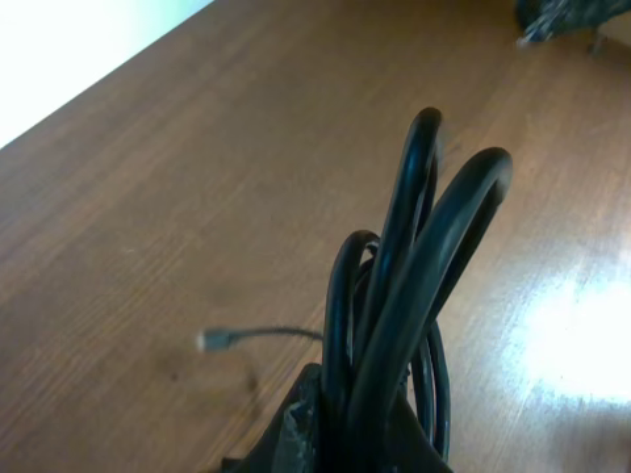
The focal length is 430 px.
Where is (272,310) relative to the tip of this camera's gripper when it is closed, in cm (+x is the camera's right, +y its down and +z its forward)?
(-4.8, 3.7, 31.9)

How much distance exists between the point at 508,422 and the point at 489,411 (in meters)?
0.02

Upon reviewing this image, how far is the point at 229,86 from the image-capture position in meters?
0.56

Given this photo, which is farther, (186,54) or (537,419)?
(186,54)

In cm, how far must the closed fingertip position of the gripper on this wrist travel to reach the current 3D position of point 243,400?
30.7

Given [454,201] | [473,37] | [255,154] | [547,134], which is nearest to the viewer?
[454,201]

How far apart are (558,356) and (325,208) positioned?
28.3cm

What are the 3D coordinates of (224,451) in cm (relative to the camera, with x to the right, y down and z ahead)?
(-7.4, 17.6, 35.5)

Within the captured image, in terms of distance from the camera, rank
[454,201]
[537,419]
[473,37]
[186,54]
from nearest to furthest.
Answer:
[454,201] < [537,419] < [186,54] < [473,37]

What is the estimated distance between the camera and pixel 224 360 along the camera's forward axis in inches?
15.37

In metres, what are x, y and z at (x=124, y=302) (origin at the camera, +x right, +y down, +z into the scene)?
(-0.177, 0.062, 0.414)

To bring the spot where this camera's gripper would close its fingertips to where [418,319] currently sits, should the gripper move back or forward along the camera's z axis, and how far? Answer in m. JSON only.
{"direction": "back", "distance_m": 0.026}

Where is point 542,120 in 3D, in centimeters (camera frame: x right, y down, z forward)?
(31.0, -15.9, 55.4)

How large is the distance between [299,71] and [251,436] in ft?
1.46

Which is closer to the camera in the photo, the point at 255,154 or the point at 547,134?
the point at 255,154

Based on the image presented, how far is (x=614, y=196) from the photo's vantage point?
497 mm

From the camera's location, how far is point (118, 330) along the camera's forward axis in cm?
40.2

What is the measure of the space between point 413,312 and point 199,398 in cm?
35.0

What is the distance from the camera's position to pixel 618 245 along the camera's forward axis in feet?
1.52

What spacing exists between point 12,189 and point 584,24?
20.76 inches

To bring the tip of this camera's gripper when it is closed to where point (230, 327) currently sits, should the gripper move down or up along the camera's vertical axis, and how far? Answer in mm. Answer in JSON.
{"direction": "down", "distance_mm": 51}

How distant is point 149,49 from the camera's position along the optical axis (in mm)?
583

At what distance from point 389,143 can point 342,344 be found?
470 mm

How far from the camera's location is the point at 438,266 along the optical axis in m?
0.07

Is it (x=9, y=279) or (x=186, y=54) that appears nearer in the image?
(x=9, y=279)

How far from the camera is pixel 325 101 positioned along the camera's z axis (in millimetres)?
551

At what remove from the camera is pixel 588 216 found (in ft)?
1.58
